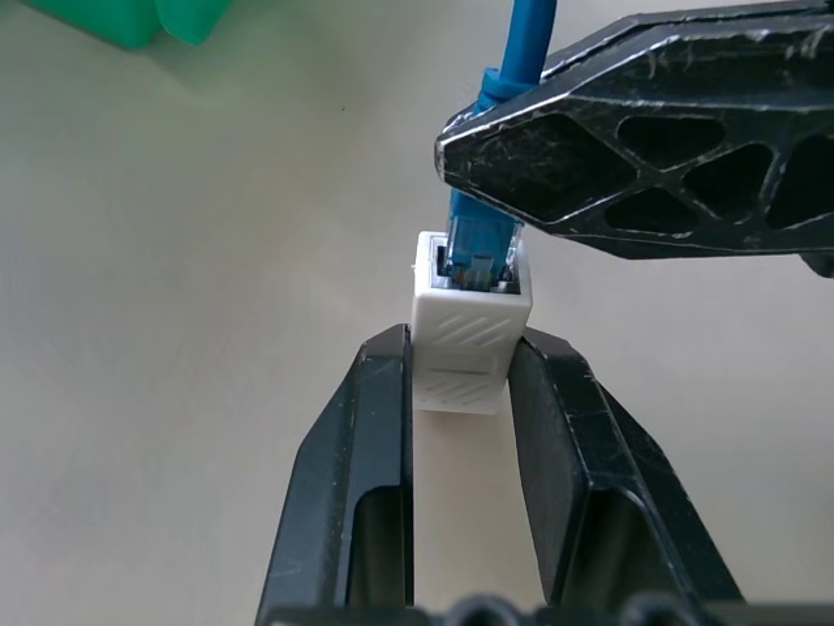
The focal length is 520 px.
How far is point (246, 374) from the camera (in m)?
0.109
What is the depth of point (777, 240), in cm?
6.2
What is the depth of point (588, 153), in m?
0.062
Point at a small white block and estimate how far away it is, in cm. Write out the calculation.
Position in the image: (464, 331)
Edges: (411, 319), (524, 327)
Size in the image = √((524 - 411)² + (327 - 319)²) = 113 px
True size ≈ 1.9 cm
Distance from the camera = focal length · true size / size in the image = 520 · 1.9 / 113 = 8.7 cm
